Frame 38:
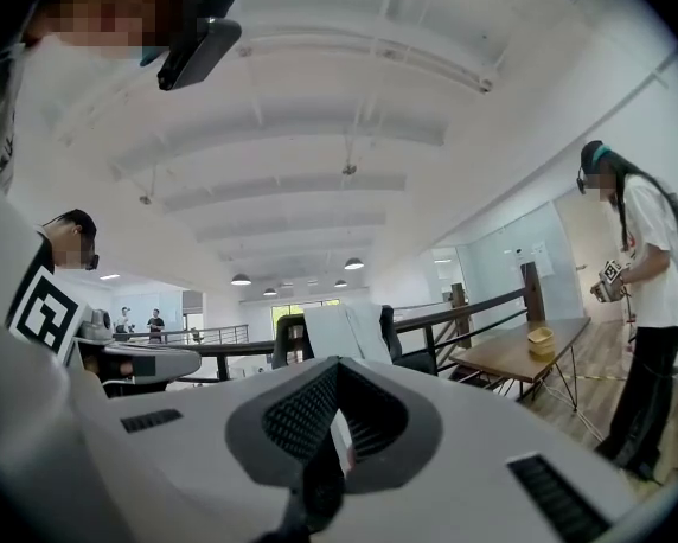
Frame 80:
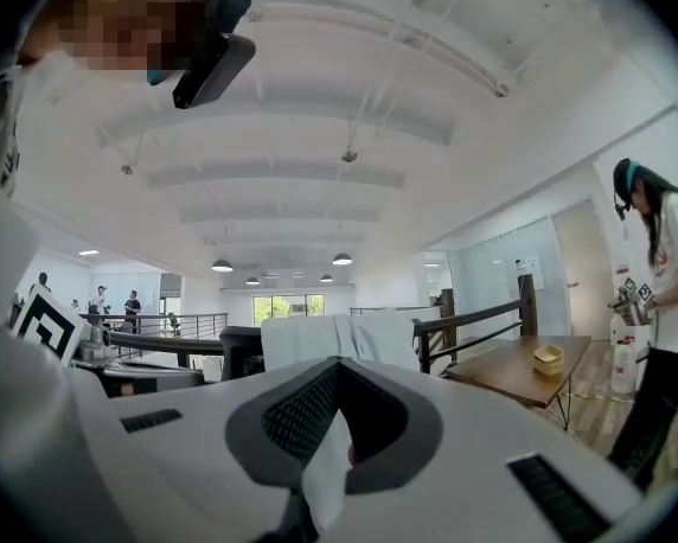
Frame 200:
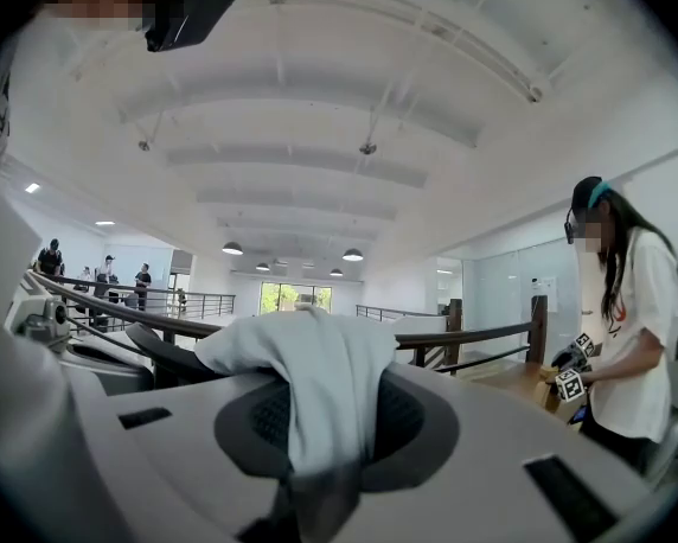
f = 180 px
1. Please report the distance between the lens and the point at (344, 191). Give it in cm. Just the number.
409
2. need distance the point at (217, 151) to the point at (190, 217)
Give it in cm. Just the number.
258
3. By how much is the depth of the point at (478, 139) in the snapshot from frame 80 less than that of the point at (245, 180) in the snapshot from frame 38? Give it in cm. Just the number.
124
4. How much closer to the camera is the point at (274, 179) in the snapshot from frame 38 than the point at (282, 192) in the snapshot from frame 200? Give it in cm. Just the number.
99
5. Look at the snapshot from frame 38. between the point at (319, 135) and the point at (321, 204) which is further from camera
point at (321, 204)
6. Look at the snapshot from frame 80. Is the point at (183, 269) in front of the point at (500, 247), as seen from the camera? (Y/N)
N
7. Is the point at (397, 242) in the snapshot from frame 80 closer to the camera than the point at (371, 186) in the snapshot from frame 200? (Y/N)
N
